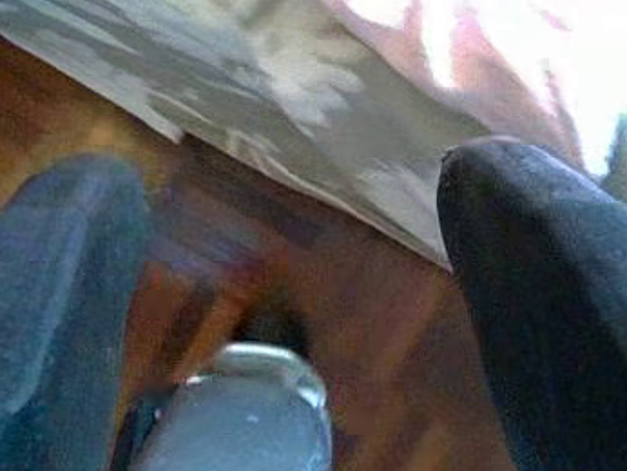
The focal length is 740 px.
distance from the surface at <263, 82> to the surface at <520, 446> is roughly 28.5 cm
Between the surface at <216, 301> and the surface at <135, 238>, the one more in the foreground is the surface at <135, 238>.
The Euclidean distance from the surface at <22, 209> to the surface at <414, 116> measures 24.6 cm.
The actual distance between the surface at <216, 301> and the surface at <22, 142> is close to 23.9 cm.
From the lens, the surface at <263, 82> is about 34.4 cm away.
